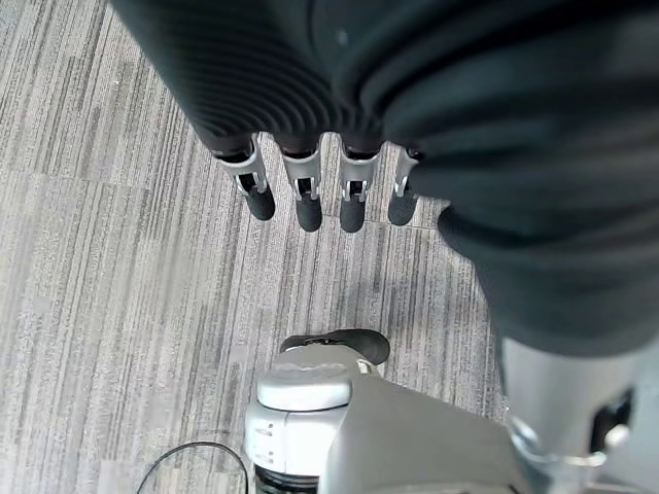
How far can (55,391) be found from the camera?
1.615 feet

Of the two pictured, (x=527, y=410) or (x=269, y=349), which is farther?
(x=269, y=349)

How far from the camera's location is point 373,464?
0.124 m

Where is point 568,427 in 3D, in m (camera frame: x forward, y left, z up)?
(0.073, -0.052, -0.037)

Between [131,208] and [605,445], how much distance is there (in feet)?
2.034

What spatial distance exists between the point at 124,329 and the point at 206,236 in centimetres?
19.4

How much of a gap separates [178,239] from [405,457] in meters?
0.508

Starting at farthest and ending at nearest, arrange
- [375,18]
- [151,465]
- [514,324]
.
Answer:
[151,465]
[514,324]
[375,18]

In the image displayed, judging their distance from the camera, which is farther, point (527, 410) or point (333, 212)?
point (333, 212)

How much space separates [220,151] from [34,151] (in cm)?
64.0

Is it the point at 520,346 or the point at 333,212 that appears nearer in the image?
the point at 520,346

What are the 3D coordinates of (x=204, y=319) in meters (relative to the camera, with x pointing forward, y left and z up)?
(0.519, 0.213, -0.088)

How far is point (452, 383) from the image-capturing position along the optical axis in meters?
0.529

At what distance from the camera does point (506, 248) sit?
0.056 meters

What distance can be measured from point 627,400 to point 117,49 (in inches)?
29.98

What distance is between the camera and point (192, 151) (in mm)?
542

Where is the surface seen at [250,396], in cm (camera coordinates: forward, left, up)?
(50.6, 13.5, -20.7)

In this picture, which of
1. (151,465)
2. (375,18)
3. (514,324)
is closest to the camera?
(375,18)

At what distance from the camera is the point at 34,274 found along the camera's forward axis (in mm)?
511

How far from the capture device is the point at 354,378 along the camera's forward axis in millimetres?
221

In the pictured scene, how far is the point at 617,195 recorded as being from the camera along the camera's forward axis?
4.5cm

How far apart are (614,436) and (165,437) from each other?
1.897 feet

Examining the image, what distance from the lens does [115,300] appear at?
51.5 cm
